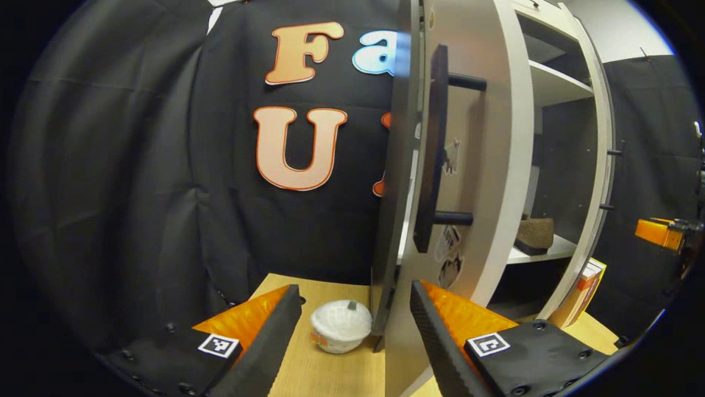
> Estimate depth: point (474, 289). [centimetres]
About 11.9 cm.
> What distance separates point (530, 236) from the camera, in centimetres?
About 37.6 cm.
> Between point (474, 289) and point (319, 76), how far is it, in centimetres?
About 77.4 cm.
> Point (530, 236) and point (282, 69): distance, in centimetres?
About 88.9 cm.
